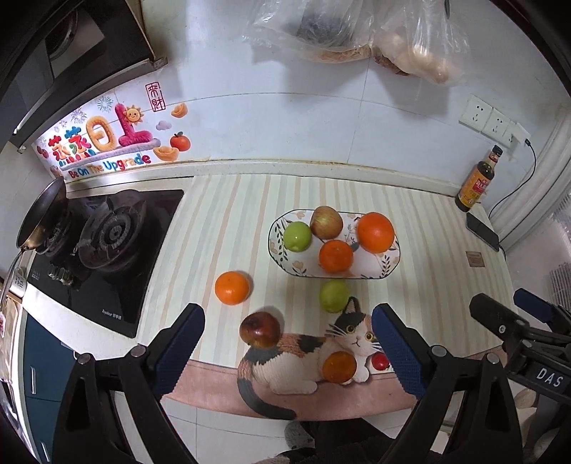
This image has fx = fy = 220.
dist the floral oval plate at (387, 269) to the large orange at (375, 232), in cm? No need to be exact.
8 centimetres
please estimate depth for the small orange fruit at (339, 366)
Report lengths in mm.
293 millimetres
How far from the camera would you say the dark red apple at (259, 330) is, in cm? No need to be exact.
31 centimetres
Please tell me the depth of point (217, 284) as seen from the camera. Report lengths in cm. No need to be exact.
37 centimetres
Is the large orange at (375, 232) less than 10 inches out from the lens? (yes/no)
no
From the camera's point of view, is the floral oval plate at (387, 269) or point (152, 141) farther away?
point (152, 141)
